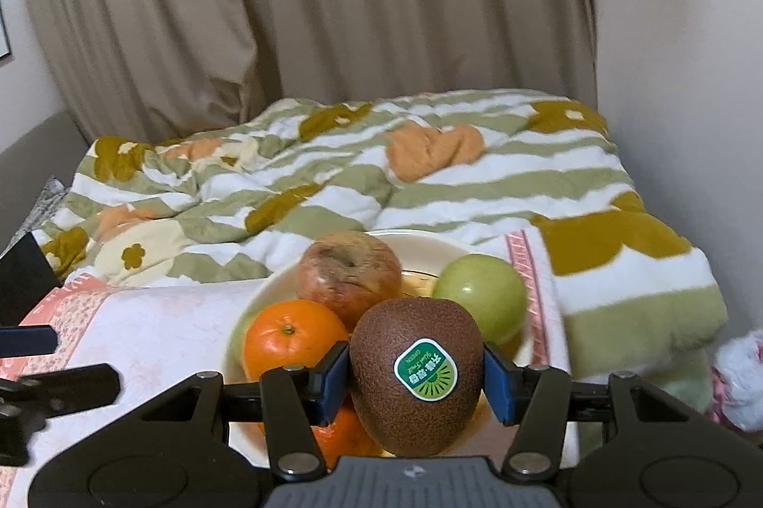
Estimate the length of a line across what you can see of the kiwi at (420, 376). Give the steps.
Physical span ≈ 4.2 cm
Opposite edges: (353, 378), (482, 376)
Span in the image = √((482 − 353)² + (378 − 376)²) = 129 px
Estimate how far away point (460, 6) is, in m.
1.088
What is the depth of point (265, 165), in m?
1.005
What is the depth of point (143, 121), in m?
1.282
